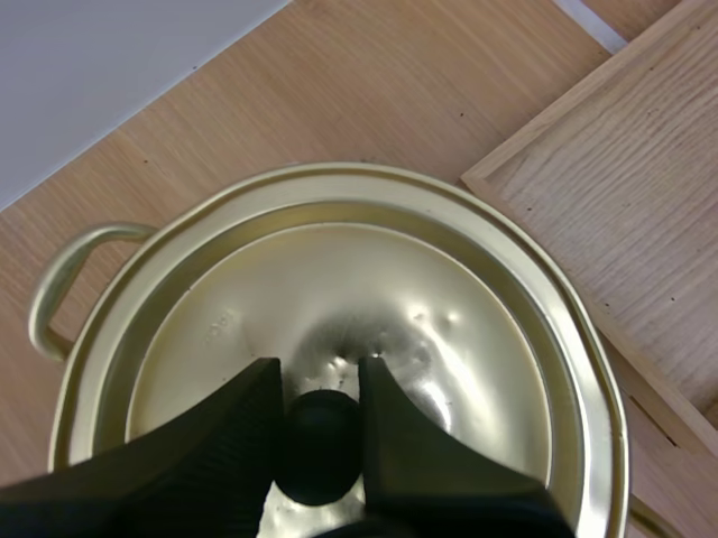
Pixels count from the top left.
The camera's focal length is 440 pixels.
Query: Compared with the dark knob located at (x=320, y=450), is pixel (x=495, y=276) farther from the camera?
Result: yes
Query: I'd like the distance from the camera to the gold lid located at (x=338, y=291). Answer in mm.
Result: 146 mm
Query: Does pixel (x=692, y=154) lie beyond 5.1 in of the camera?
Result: yes
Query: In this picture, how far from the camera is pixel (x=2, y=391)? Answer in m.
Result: 0.212 m
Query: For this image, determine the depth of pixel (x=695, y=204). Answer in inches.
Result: 8.4 in
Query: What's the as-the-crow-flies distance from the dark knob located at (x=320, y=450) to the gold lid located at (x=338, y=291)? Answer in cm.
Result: 5.1 cm
